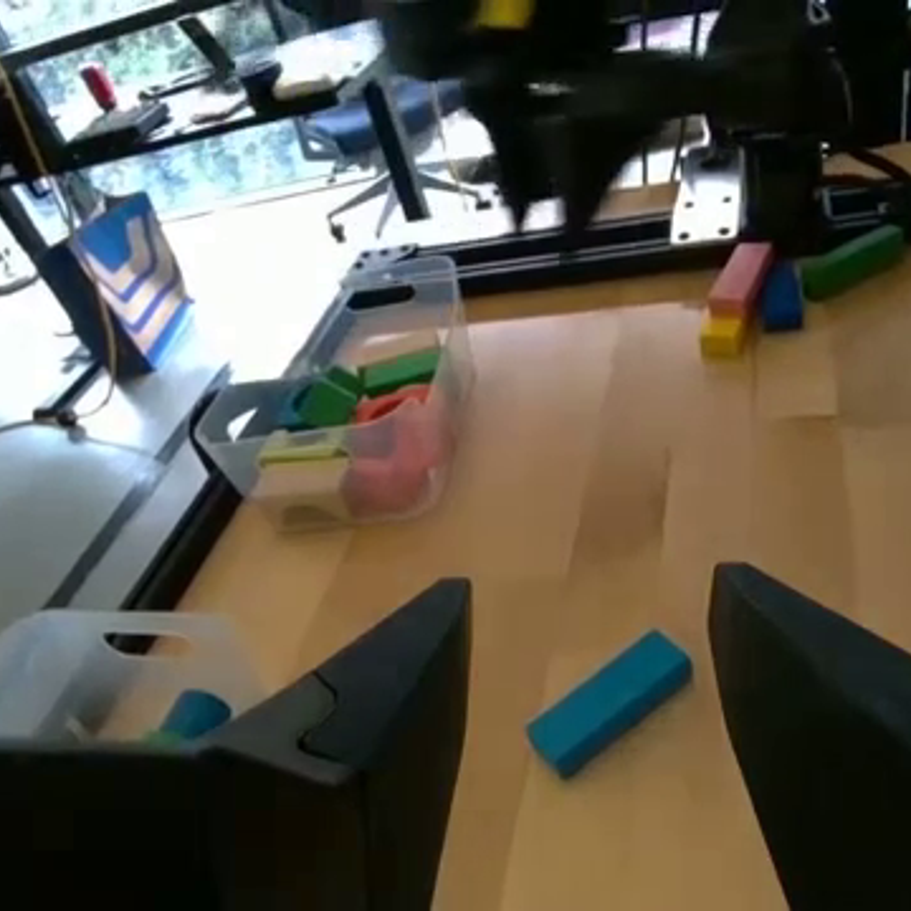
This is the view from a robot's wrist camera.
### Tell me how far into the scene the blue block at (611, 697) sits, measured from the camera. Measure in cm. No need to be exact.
Approx. 35 cm.

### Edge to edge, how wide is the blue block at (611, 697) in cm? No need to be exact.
Approx. 3 cm.

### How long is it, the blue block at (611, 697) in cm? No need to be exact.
Approx. 8 cm.

